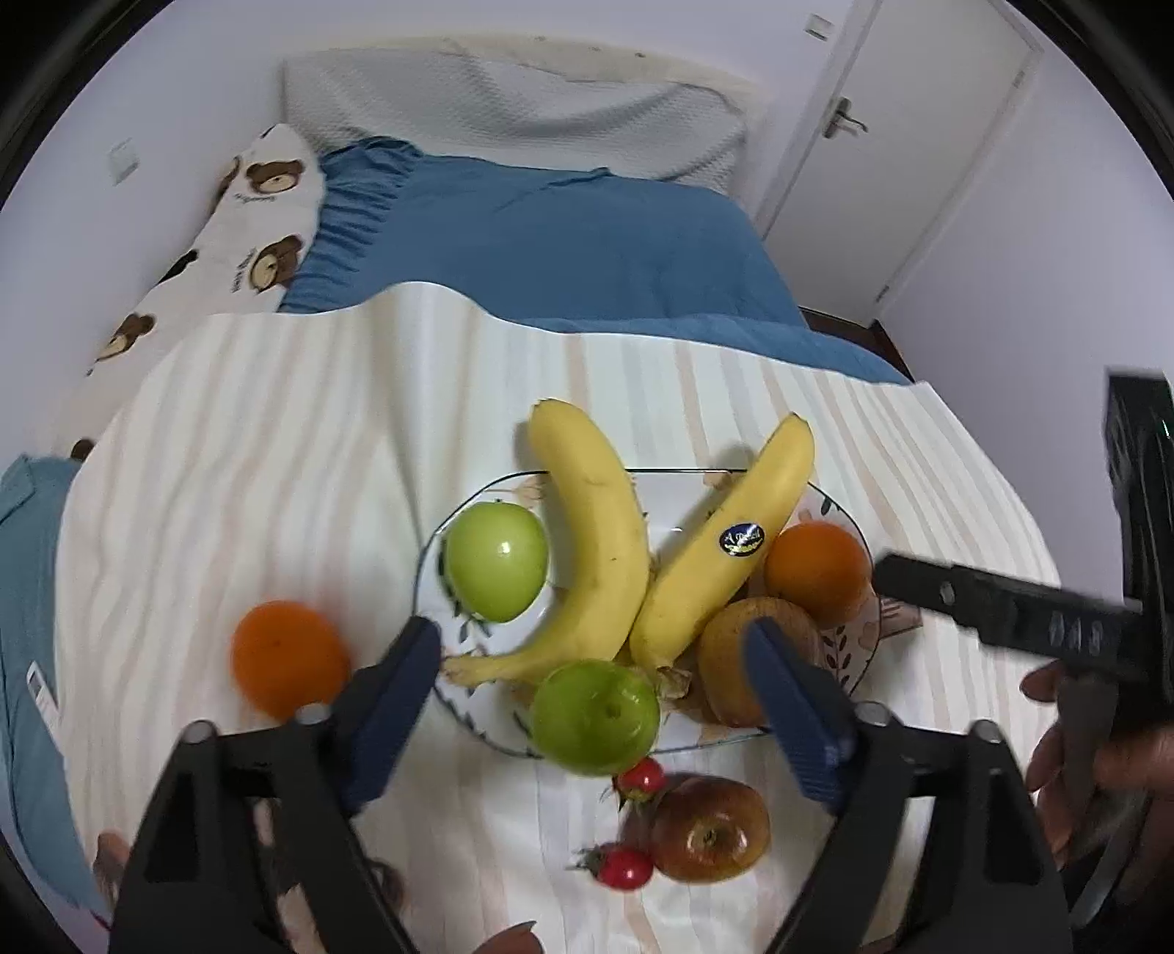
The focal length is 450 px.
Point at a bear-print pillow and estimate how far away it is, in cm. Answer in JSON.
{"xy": [242, 260], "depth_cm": 62.3}
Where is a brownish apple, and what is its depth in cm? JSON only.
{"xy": [711, 826], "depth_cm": 16.8}
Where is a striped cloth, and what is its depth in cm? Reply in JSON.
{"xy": [287, 455], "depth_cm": 23.8}
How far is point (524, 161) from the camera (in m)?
1.056
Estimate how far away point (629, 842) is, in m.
0.182
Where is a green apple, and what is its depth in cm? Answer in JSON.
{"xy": [495, 544], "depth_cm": 20.4}
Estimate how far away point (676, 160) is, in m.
1.093
